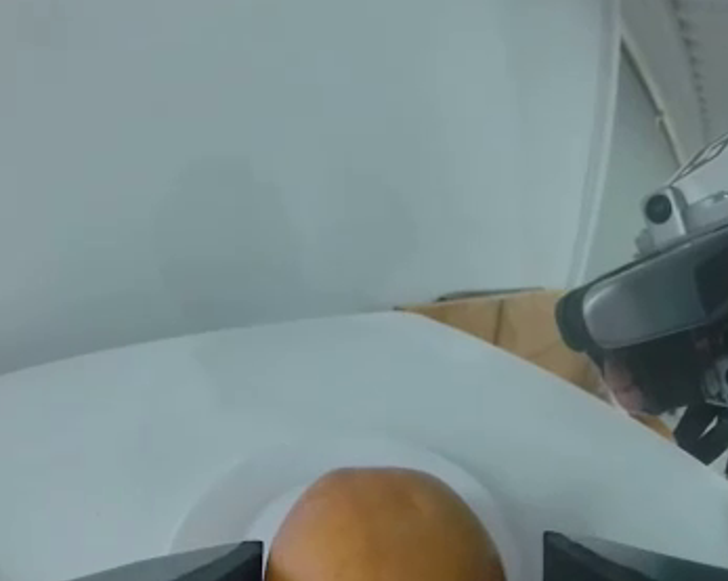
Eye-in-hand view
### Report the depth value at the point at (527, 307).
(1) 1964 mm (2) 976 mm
(2) 976 mm

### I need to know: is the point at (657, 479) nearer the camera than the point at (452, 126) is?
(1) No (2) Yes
(2) Yes

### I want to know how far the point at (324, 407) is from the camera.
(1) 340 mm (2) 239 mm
(2) 239 mm

